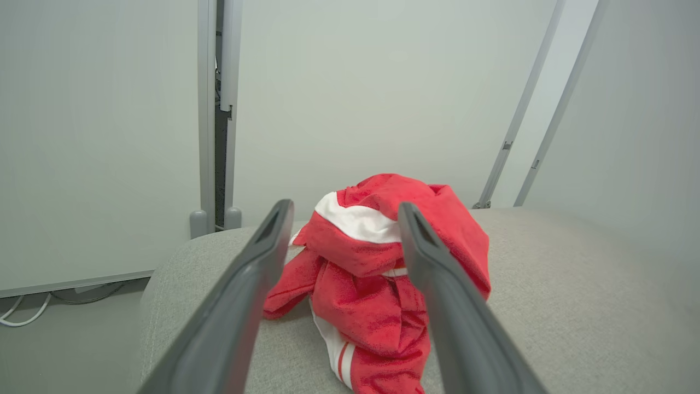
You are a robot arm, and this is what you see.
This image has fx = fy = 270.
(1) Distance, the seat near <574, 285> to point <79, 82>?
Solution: 88.6 cm
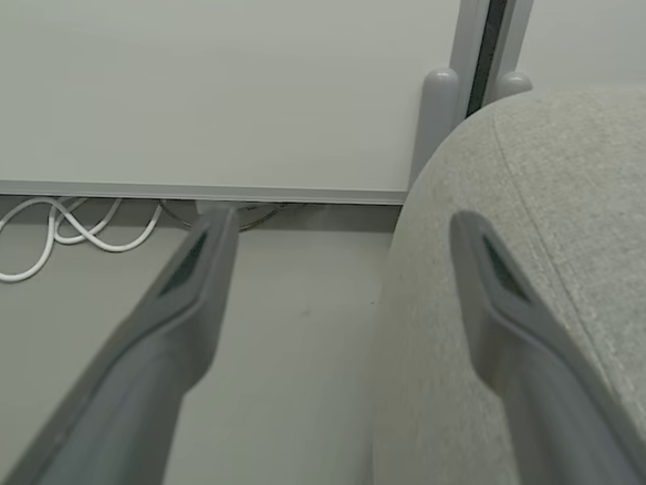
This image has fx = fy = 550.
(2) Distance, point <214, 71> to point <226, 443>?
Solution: 36.8 cm
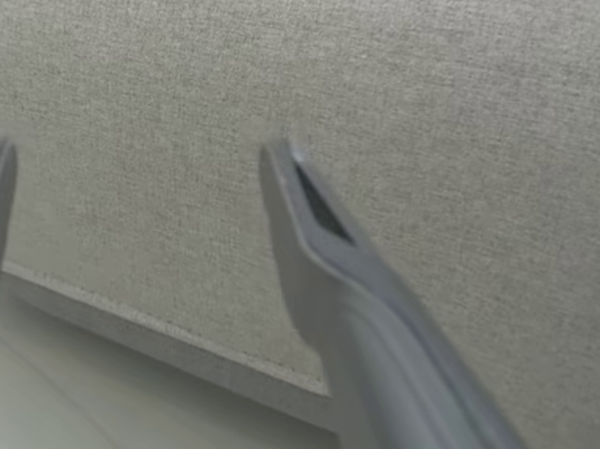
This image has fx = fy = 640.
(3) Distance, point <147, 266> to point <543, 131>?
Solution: 19.3 cm
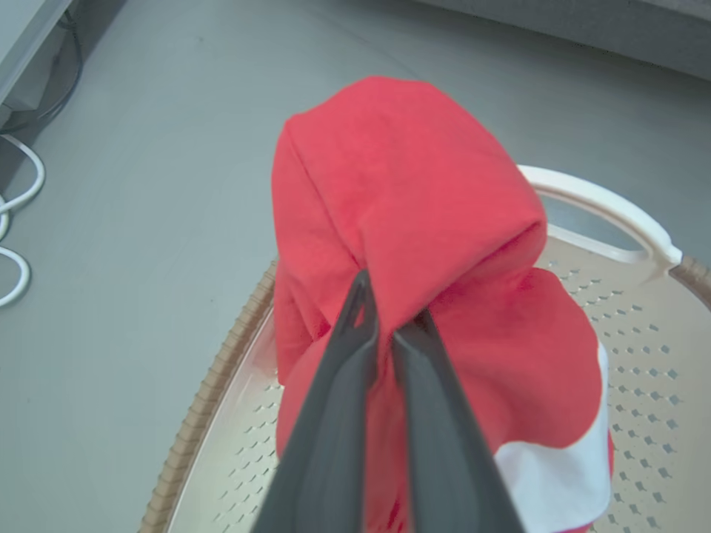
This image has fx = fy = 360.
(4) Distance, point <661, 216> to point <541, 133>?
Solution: 13.1 cm
